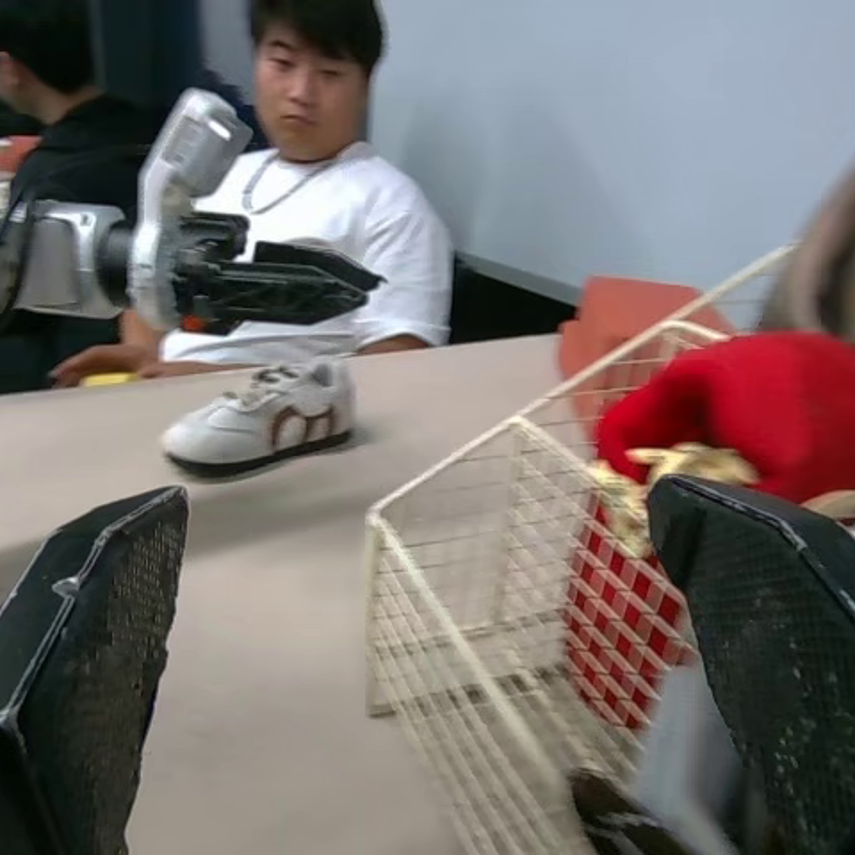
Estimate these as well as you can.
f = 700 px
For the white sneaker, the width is 5.9 cm.
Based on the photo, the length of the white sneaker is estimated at 14.8 cm.
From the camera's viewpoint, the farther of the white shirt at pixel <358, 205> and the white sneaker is the white shirt.
